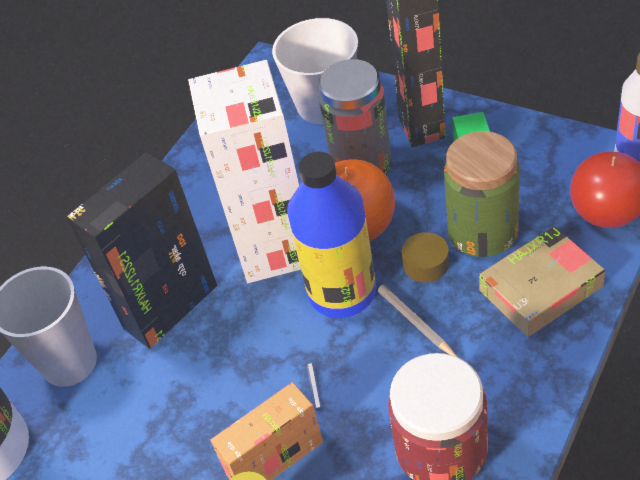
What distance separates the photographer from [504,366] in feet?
2.88

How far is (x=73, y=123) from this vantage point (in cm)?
209.8

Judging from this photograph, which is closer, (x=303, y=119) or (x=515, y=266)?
(x=515, y=266)

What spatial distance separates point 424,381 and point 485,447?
84mm

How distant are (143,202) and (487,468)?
361mm

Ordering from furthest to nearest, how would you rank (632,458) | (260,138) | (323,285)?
(632,458), (323,285), (260,138)

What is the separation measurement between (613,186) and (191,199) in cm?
43.1

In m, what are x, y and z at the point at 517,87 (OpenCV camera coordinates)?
(0.392, -0.303, 1.984)

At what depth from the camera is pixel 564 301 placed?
0.89 metres

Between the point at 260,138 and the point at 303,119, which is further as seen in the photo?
the point at 303,119

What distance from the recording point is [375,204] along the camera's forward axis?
3.080 ft

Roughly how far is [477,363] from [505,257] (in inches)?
4.14

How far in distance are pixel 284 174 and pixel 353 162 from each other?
0.347ft

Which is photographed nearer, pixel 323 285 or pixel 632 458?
pixel 323 285

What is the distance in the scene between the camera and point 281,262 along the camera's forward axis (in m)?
0.96

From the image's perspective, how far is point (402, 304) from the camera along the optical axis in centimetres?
92.6

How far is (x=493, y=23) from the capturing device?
2.12 meters

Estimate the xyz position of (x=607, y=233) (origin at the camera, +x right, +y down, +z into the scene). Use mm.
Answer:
(275, -6, 956)

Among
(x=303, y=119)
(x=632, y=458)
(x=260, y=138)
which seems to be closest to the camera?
(x=260, y=138)

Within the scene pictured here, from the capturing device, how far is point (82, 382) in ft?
3.05

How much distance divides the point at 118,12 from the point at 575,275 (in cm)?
168.5

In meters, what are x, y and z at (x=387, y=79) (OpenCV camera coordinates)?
(0.077, -0.183, 1.138)

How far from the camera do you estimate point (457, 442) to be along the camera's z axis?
2.481ft
